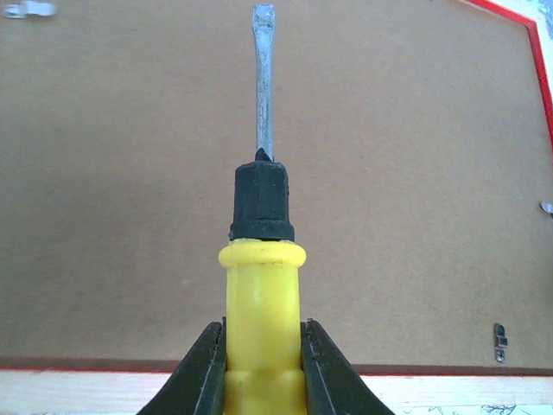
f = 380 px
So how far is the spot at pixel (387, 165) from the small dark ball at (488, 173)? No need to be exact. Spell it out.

Not visible

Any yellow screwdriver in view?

Yes

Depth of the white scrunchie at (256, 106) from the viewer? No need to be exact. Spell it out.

No white scrunchie visible

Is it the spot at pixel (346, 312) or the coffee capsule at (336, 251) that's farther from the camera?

No coffee capsule in view

